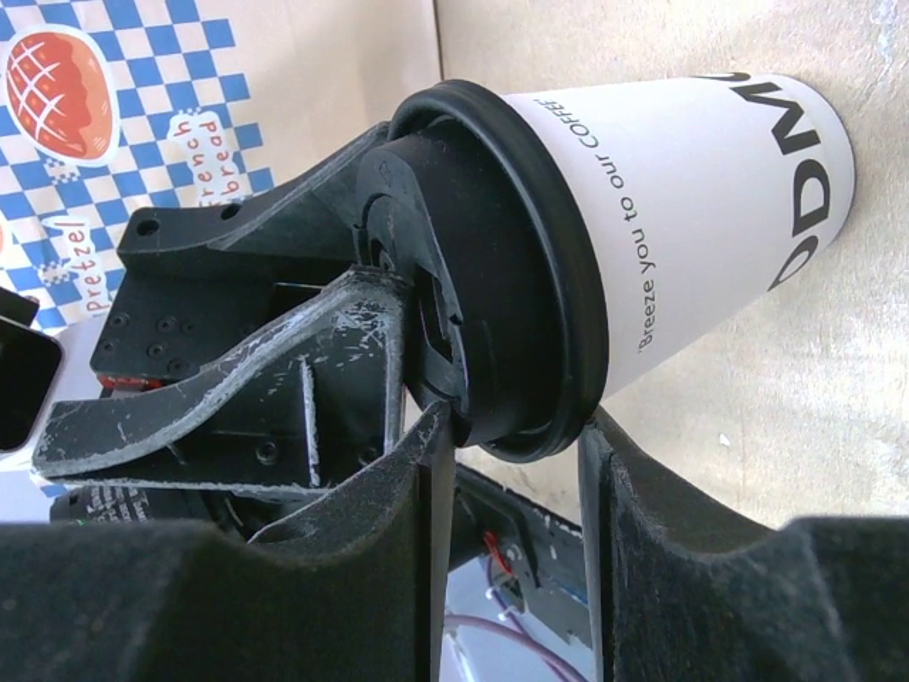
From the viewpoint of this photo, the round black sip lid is 11.6 cm away.
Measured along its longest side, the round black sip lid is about 7.9 cm.
